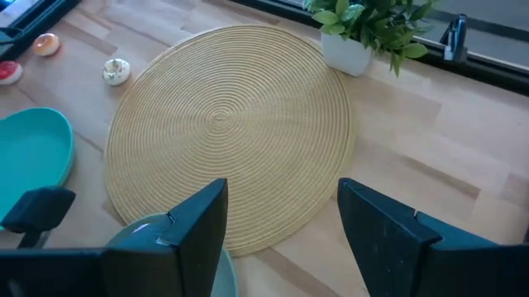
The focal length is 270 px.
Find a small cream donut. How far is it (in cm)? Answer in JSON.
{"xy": [116, 69], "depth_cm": 45.1}
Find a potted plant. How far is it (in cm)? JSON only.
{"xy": [369, 27], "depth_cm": 28.6}
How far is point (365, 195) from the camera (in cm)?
8.8
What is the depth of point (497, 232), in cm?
26.8
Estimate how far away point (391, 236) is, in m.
0.071
